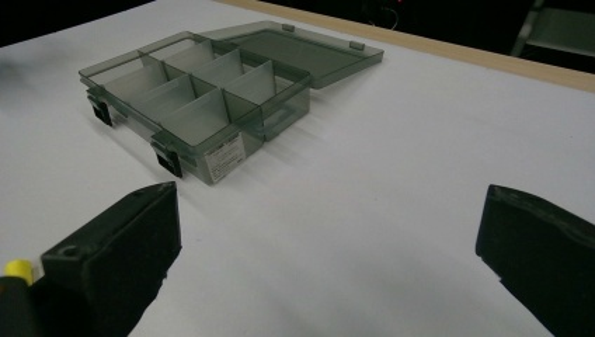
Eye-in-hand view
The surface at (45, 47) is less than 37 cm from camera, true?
no
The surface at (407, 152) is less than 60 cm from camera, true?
yes
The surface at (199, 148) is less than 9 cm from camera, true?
no
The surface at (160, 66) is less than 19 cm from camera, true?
no
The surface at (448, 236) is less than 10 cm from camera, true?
no
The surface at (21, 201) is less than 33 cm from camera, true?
yes
